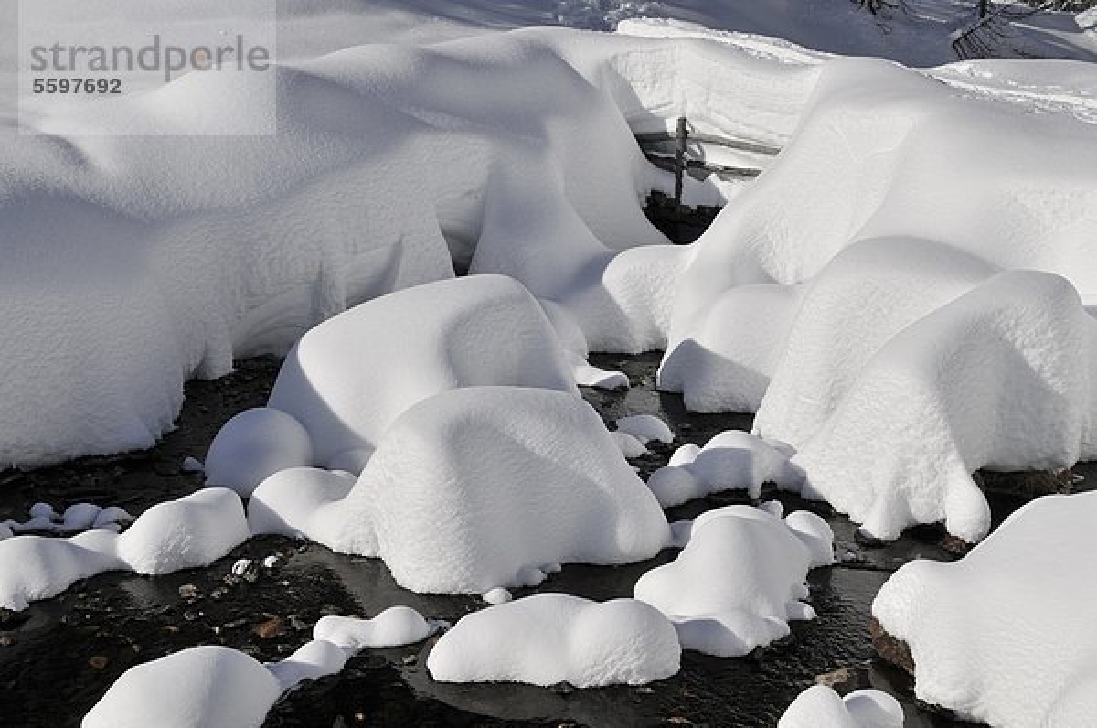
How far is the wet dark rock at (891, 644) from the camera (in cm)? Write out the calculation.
Edges: (871, 617), (913, 674)
Real size ≈ 31.5 cm
Size in the image = √((913 - 871)² + (674 - 617)²) = 71 px
Focal length ≈ 1510 px
Depth = focal length × real size / size in the image = 1510 × 31.5 / 71 = 669.9 cm
